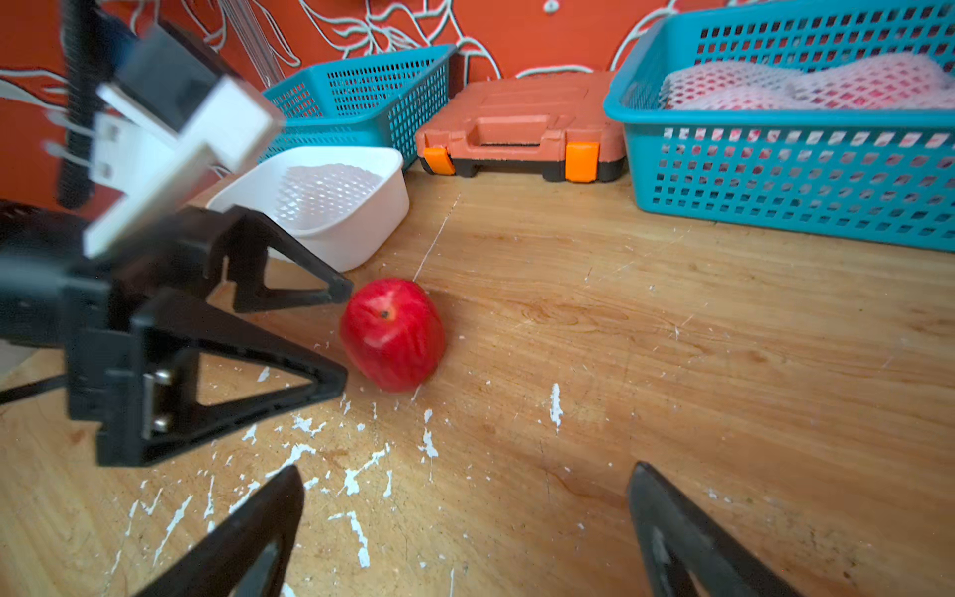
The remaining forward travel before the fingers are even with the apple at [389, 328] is 4.7 in.
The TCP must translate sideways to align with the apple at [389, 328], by 2.0 in to the left.
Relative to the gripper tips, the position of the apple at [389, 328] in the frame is higher.
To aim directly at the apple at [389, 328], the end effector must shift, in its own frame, down.
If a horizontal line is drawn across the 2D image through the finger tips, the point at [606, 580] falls below it.
